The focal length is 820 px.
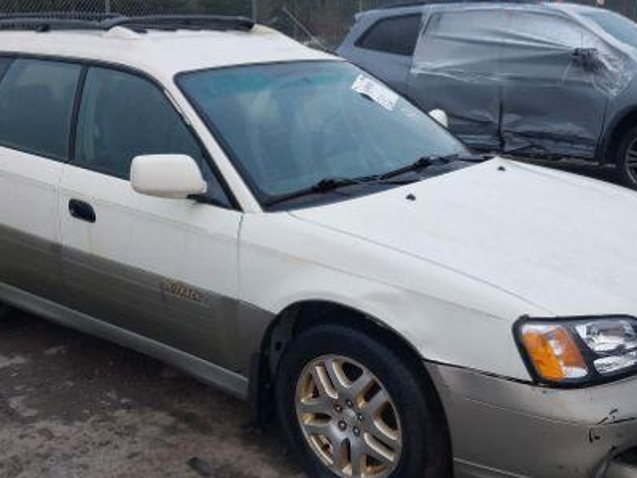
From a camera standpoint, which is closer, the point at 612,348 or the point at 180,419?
the point at 612,348

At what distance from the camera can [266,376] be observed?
3260 millimetres

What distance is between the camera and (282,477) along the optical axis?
10.5 ft

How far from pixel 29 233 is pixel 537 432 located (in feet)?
8.65

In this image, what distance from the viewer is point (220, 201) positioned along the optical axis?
321cm

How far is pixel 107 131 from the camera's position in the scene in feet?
12.3

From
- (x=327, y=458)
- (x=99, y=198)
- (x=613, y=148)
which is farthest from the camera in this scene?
(x=613, y=148)

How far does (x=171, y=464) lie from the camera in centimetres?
331

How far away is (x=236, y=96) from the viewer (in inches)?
140

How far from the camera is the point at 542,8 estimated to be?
8.02m

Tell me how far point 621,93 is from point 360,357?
5773 millimetres

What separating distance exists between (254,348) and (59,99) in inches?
65.9

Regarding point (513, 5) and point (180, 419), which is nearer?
point (180, 419)

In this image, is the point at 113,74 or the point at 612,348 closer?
the point at 612,348

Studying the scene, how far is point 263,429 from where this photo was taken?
3550 mm

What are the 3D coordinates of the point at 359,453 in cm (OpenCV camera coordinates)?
(15, 78, 295)

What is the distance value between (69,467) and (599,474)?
2.03 m

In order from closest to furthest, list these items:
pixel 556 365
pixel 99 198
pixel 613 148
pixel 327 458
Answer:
pixel 556 365 → pixel 327 458 → pixel 99 198 → pixel 613 148

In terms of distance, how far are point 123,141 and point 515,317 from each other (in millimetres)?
1991

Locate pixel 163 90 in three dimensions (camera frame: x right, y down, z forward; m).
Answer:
(-0.66, -0.63, 3.50)

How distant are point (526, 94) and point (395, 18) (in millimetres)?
1718

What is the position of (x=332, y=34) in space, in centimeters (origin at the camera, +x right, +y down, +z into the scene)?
(27, -403, 1616)

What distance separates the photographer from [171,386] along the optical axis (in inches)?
158
